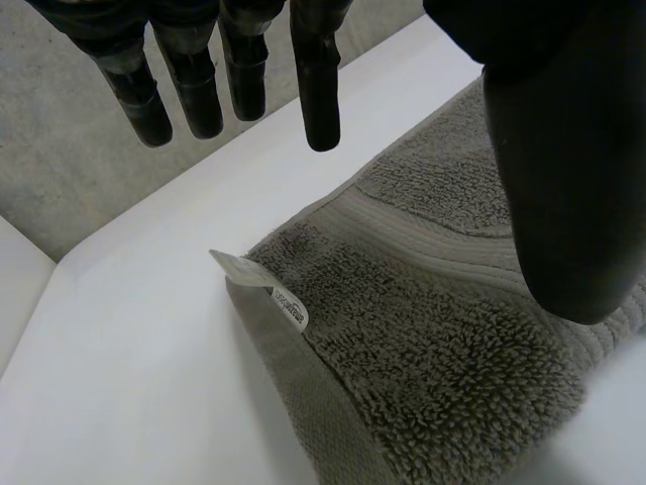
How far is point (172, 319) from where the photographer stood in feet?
0.97

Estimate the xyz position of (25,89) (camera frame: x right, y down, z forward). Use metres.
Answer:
(-0.372, -0.195, 0.489)

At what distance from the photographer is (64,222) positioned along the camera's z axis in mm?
562

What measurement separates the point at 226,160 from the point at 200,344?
0.34 metres

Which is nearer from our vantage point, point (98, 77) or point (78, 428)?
point (78, 428)

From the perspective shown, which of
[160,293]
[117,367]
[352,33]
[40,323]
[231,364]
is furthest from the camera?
[352,33]

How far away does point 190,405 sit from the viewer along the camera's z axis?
221mm

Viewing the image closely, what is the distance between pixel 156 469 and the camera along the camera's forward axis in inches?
7.80

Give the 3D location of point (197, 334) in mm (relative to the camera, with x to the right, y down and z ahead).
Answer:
(-85, 60, 266)

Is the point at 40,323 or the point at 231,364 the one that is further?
the point at 40,323

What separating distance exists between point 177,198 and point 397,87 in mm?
304

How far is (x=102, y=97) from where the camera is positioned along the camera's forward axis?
522mm

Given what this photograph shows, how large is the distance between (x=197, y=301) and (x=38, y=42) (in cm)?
42.2

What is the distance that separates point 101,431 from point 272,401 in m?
0.12

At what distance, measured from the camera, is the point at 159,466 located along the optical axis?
19.9 centimetres

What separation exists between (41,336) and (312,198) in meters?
0.30

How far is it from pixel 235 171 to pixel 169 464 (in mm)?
350

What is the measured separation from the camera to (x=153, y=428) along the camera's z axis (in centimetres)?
22.0

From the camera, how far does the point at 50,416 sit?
27.3 centimetres

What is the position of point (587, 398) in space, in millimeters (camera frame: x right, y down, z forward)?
(91, 53, 135)

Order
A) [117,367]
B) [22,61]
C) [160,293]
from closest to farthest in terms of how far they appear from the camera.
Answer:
[117,367] → [160,293] → [22,61]

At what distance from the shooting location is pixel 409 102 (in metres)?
0.39
